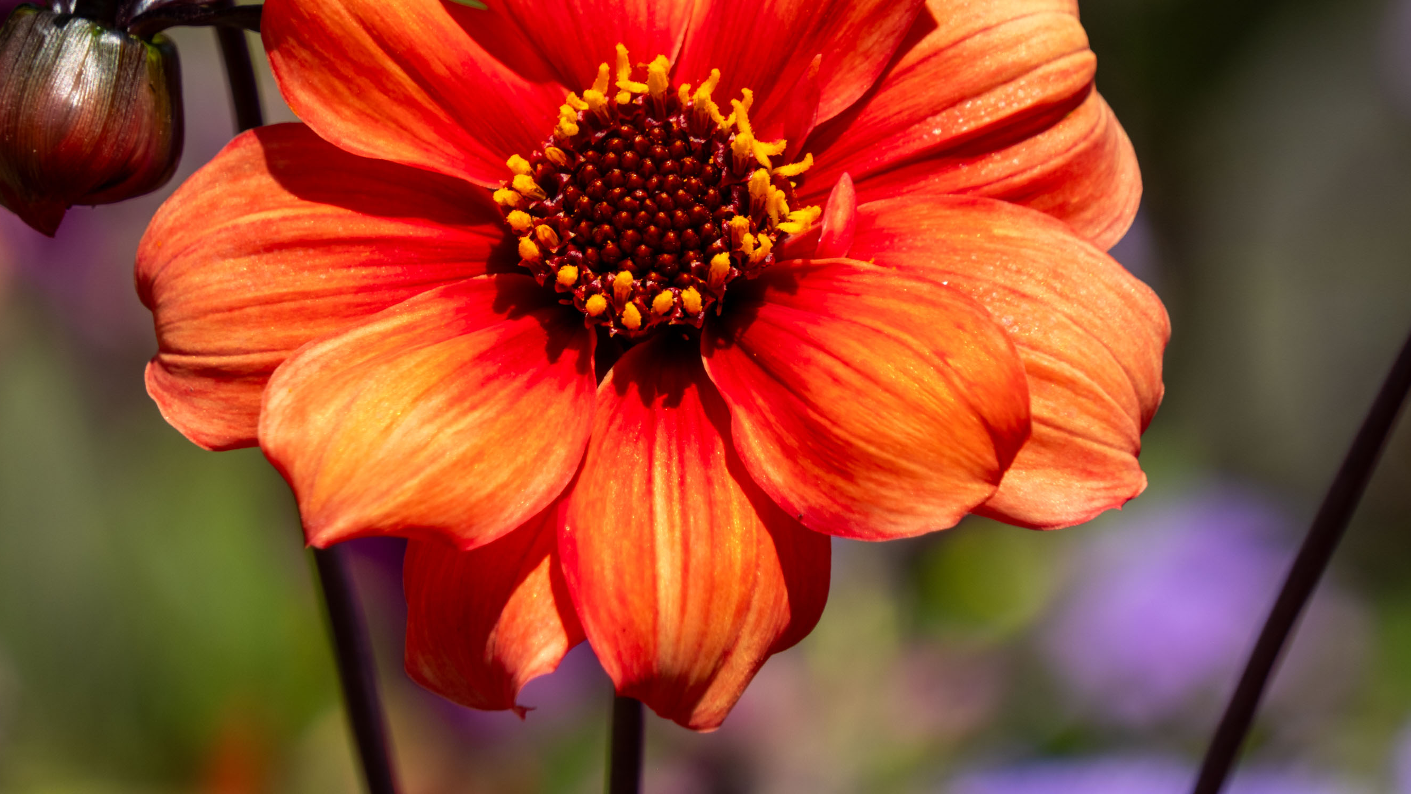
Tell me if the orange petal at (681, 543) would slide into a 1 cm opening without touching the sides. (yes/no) No
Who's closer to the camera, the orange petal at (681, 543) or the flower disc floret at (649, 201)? orange petal
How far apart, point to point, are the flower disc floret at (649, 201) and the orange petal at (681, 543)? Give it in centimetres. 4.0
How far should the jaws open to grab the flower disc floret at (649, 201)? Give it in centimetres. 2.5
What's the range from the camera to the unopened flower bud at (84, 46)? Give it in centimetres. 15.3
